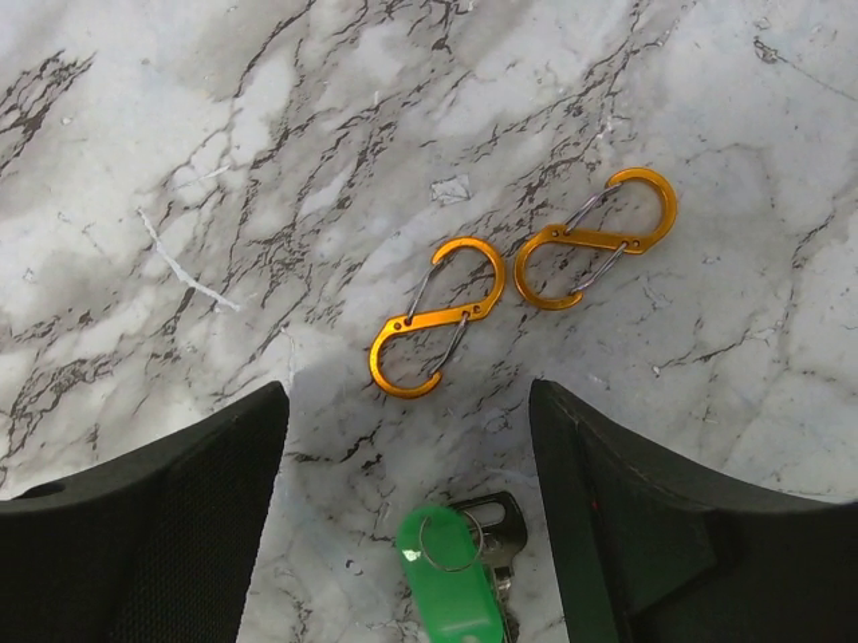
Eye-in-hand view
### Please find the distance between the green-tagged key at (451,588) and the gripper's fingertips. In millimeters, please.
57 mm

